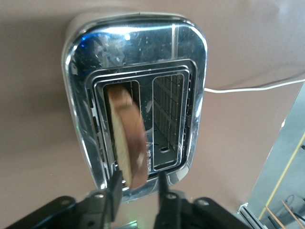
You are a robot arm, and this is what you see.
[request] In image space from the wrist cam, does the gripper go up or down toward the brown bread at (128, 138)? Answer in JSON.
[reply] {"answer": "up"}
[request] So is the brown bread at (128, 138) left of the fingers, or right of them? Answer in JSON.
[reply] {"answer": "left"}
